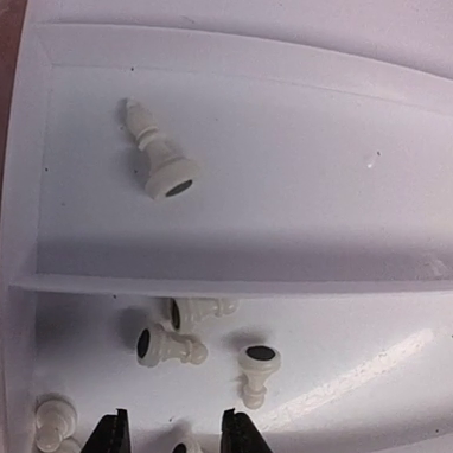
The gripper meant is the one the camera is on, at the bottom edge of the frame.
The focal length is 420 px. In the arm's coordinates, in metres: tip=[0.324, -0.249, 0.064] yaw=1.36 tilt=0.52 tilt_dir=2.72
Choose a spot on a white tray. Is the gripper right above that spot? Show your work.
White tray: at (367, 186)
Going straight down, the gripper lands at: (157, 370)
Gap right in the image ≈ 0.087 m
Gap up in the image ≈ 0.067 m
Image right, in the arm's axes = (cos(yaw), sin(yaw)) = (cos(1.36), sin(1.36)) = (0.209, 0.978)
Image up, in the arm's axes = (-sin(yaw), cos(yaw)) = (-0.978, 0.209)
Move = gap right · image right + gap up · image up = 0.087 · (0.209, 0.978) + 0.067 · (-0.978, 0.209) = (-0.047, 0.099) m
New position = tip + move = (0.324, -0.249) + (-0.047, 0.099) = (0.277, -0.150) m
Distance to move = √((-0.047)² + 0.099²) = 0.110 m
Lined up (within 0.02 m)? 0.110 ≥ 0.02, so no
